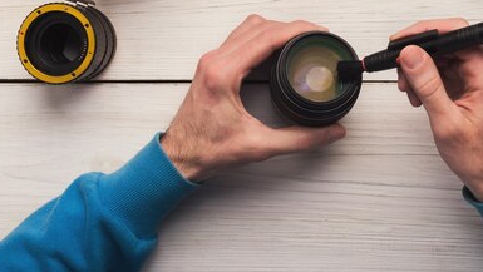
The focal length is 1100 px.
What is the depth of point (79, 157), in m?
0.961
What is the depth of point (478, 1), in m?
0.969
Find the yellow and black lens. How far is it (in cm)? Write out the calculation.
Location: (65, 43)
Edge pixels: (16, 50), (114, 34)
Apparent size = √((114 - 16)² + (50 - 34)²) = 99 px
Real size ≈ 8.2 cm
Depth = focal length × real size / apparent size = 1100 × 8.2 / 99 = 91.1 cm
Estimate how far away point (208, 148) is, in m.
0.898
